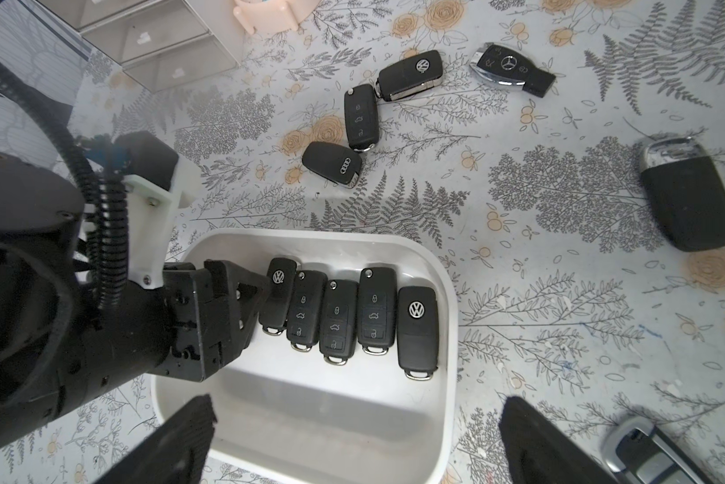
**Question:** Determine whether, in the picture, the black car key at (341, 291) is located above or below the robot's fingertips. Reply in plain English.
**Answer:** The black car key at (341, 291) appears above the robot's fingertips in the picture.

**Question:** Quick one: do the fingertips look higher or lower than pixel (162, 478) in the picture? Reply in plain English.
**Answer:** The fingertips are higher in the picture.

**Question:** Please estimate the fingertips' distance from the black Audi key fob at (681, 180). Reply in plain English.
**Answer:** The distance separating the black Audi key fob at (681, 180) from the fingertips is 27.6 centimetres.

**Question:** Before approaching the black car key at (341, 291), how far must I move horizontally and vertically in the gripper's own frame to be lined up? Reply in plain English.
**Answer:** Aligning the claw with the black car key at (341, 291) in the gripper frame takes 1.5 centimetres left and 6.9 centimetres down.

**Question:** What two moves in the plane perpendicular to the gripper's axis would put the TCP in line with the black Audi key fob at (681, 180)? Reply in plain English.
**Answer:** To line the gripper up with the black Audi key fob at (681, 180) in its own frame, it should move 23.1 centimetres right and 3.0 centimetres up.

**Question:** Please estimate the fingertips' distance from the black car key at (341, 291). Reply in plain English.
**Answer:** The distance separating the black car key at (341, 291) from the fingertips is 17.5 centimetres.

